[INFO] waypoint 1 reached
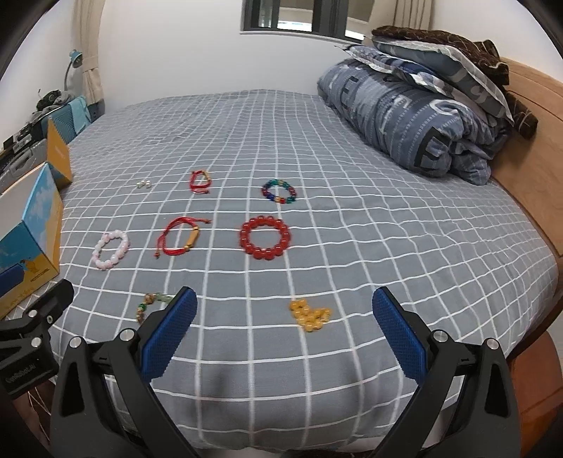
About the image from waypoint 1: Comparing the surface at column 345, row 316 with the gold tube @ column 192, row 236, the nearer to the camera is the surface at column 345, row 316.
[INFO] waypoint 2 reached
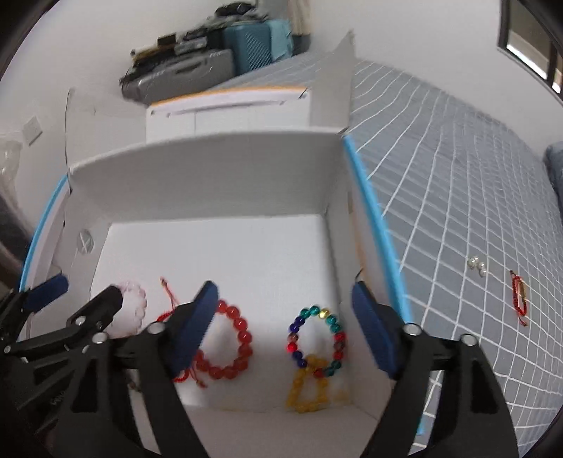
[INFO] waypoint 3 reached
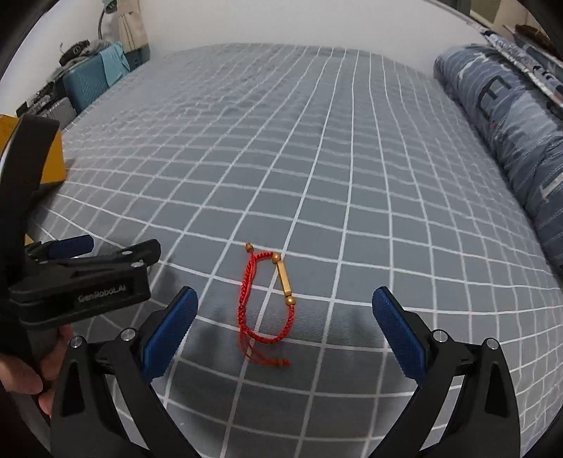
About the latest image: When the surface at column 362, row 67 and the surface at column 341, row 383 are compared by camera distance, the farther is the surface at column 362, row 67.
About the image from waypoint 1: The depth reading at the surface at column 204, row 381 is 145 millimeters.
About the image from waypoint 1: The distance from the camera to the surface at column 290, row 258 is 269 millimeters.
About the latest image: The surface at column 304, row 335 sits 142 millimeters from the camera.
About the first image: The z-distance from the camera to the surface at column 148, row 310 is 187 millimeters.
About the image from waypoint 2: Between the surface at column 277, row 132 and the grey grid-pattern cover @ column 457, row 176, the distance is 438 millimeters.
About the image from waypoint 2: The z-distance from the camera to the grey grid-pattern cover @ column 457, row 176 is 365 millimeters.
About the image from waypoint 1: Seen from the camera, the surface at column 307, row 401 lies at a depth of 141 millimeters.
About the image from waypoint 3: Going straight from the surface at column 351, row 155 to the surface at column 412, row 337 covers 274 millimeters.
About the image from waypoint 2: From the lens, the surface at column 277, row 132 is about 171 millimeters away.
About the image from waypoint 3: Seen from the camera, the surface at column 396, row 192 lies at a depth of 247 millimeters.
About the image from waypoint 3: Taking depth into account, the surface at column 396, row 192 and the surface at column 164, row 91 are 677 millimeters apart.
